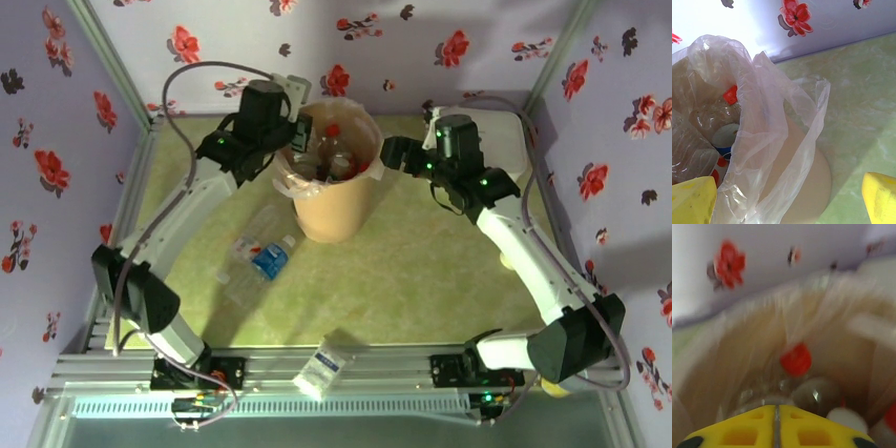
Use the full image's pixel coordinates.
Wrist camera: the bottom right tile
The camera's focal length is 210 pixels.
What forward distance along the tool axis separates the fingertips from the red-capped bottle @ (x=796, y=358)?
0.099 m ahead.
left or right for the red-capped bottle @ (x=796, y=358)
Should be right.
